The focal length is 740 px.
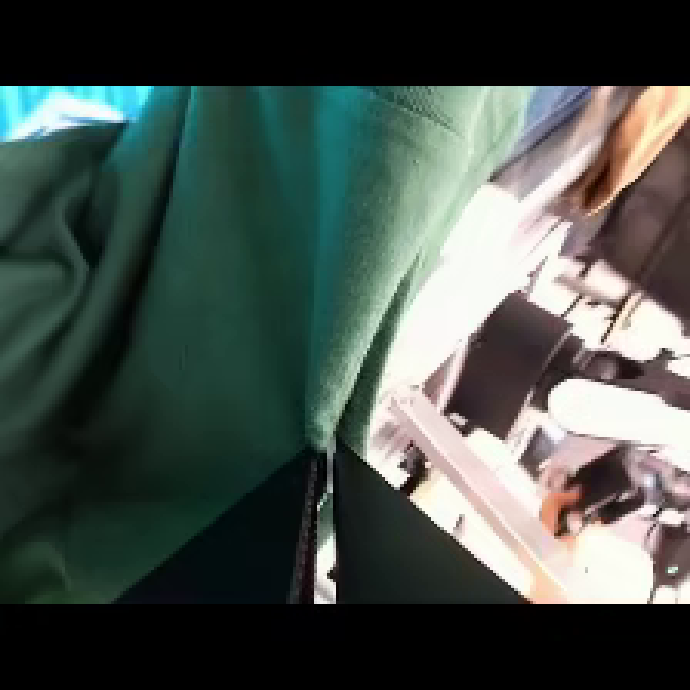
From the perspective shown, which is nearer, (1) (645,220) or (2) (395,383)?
(2) (395,383)

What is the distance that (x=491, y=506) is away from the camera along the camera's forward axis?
53.7cm

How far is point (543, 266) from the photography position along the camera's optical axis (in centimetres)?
86.2

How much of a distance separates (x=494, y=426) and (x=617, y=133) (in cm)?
35.2

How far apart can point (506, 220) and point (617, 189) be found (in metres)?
0.286

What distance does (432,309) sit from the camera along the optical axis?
61.3 cm

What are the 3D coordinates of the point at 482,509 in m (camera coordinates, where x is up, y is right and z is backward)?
(-0.112, 0.117, -0.541)

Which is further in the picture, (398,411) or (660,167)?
(660,167)

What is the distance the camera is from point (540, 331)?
694 mm

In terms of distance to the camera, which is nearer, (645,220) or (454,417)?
(454,417)

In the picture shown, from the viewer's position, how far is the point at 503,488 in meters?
0.556

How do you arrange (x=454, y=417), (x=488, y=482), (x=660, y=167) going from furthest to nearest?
(x=660, y=167), (x=454, y=417), (x=488, y=482)

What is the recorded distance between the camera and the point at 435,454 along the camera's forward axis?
56.8 centimetres

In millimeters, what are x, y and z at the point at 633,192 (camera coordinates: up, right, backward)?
(354, 672, -1595)

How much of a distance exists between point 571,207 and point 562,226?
2.8 cm

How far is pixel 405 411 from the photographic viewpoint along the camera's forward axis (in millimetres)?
587

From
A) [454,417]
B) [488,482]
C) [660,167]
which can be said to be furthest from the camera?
[660,167]

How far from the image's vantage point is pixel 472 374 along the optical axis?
725 mm

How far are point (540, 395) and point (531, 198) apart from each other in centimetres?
18.6

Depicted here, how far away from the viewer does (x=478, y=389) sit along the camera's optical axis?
73.1cm

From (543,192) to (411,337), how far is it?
22.5cm

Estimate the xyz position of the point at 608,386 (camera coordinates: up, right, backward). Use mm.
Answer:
(-28, 264, -681)

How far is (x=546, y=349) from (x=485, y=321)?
6.2 cm
